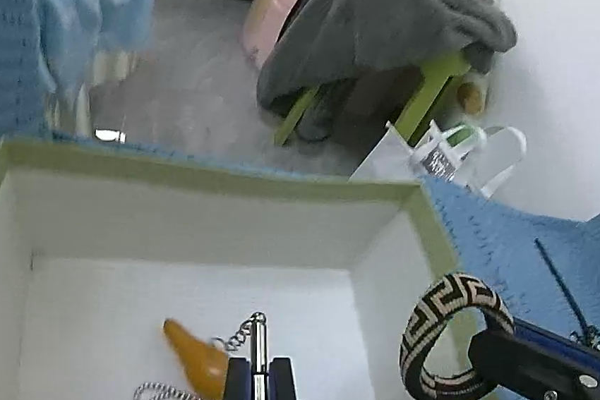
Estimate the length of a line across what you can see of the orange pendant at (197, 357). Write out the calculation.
True span ≈ 2.5 cm
Edges: (181, 366), (219, 347)
Span in pixels = √((219 - 181)² + (366 - 347)²) = 42 px
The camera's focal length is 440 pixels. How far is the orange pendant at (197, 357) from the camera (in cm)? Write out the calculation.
Depth = focal length · true span / span in pixels = 440 · 2.5 / 42 = 26.2 cm
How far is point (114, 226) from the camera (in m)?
0.24
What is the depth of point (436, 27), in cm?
60.6
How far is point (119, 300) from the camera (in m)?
0.27
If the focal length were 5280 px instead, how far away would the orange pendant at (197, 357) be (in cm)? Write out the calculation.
Depth = focal length · true span / span in pixels = 5280 · 2.5 / 42 = 314.3 cm
